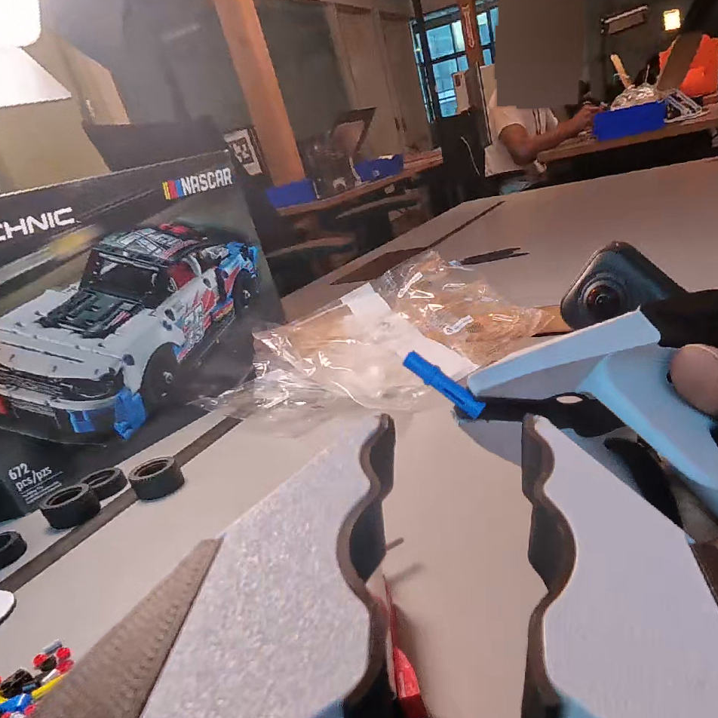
Input: How far does the camera sit from pixel [517, 498]?
A) 156 mm
B) 252 mm
C) 408 mm
D) 96 mm
Output: C)
Input: How far does the camera sit from pixel [381, 338]?
A) 679 mm
B) 320 mm
Output: A)
Input: How far does the camera sit from pixel [566, 130]?
A) 4552 mm
B) 2830 mm
C) 7322 mm
Output: B)
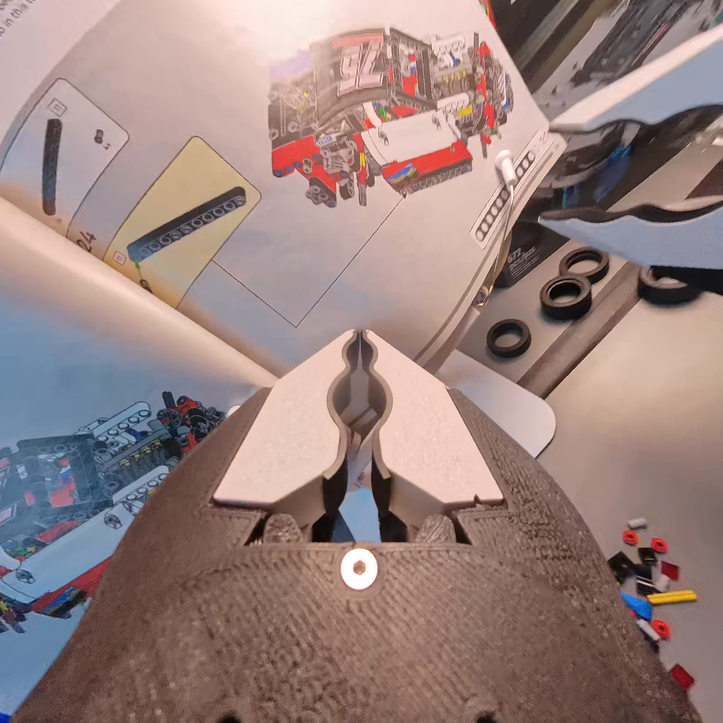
Input: How far does the camera sit from pixel [509, 240]?
A) 114 mm
B) 358 mm
C) 202 mm
Output: C)
Input: How far does the camera sit from pixel [451, 197]?
A) 83 mm
B) 172 mm
Output: B)
Input: How far does the camera sit from pixel [90, 631]?
A) 28 mm
B) 46 mm
Output: B)
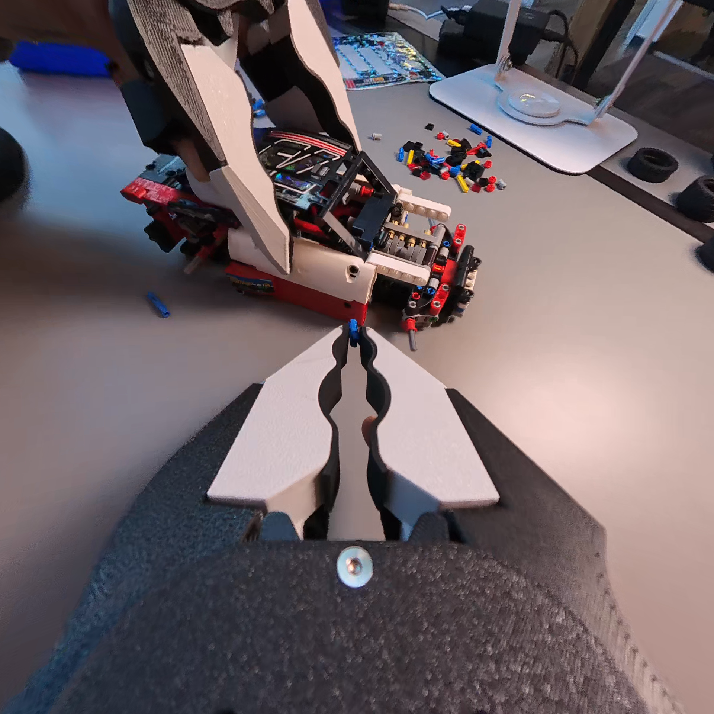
Input: How far does the camera sit from pixel [582, 110]?
A) 537 mm
B) 377 mm
C) 763 mm
D) 265 mm
Output: B)
Input: How far does the camera sit from pixel [48, 476]?
A) 61 mm
B) 158 mm
C) 98 mm
Output: B)
Input: How far does the camera sit from pixel [651, 220]?
A) 61 mm
B) 293 mm
C) 134 mm
Output: B)
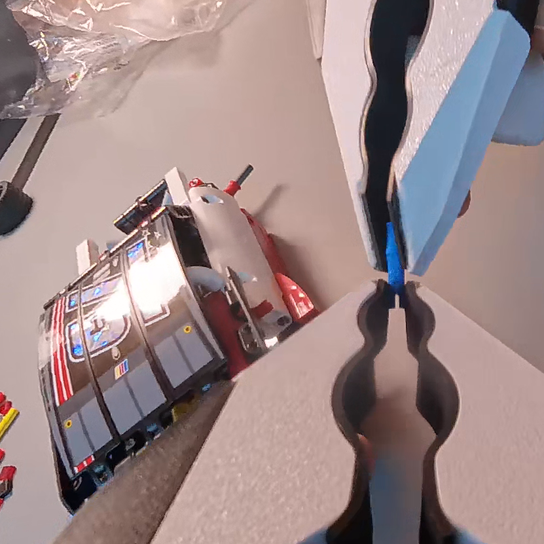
Input: How far does the camera sit from pixel [46, 228]?
A) 498 mm
B) 239 mm
C) 2150 mm
D) 1034 mm
Output: A)
Input: How far does the camera sit from pixel [83, 73]?
A) 586 mm
B) 276 mm
Output: A)
Input: How far does the camera sit from pixel [279, 111]?
A) 379 mm
B) 182 mm
C) 1652 mm
D) 792 mm
Output: A)
